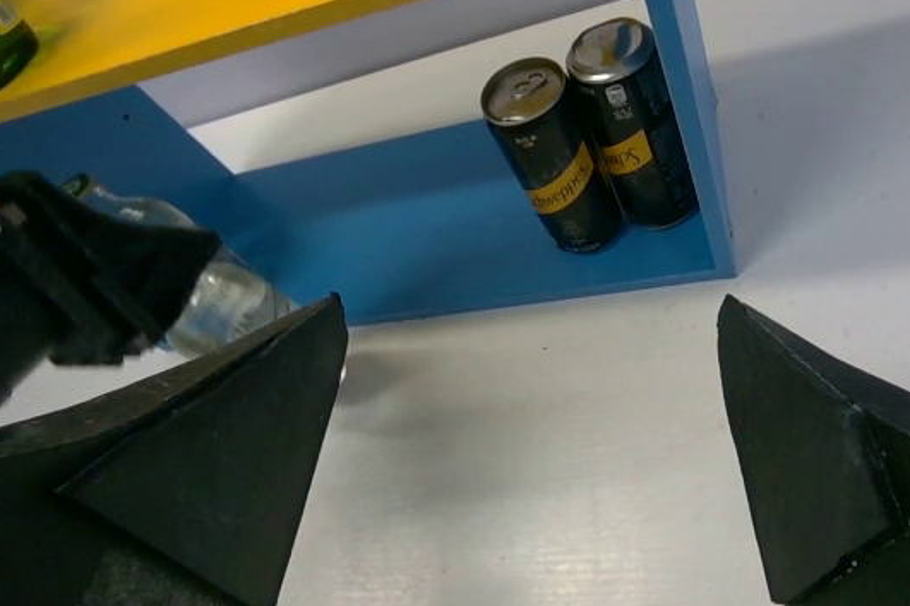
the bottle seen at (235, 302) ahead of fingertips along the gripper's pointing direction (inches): 6.1
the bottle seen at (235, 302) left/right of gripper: left
